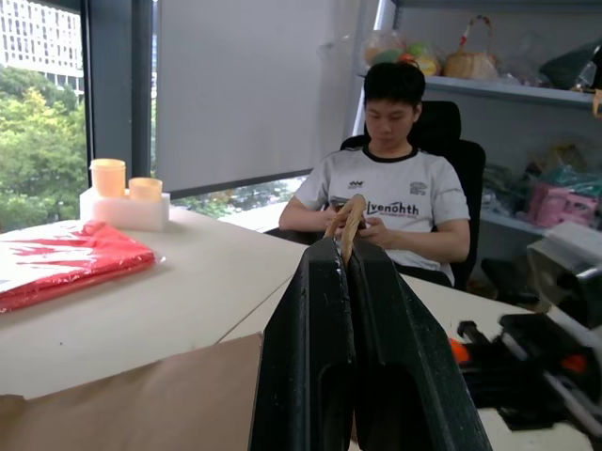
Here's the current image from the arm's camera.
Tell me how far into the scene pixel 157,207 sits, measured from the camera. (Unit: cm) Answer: 70.0 centimeters.
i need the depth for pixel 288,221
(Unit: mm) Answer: 1180 millimeters.
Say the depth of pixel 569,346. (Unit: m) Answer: 0.195 meters.
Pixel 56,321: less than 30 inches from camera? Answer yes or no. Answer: Yes.
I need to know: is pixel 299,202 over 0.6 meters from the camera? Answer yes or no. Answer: Yes.
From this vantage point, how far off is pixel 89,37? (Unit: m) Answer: 1.045 meters.
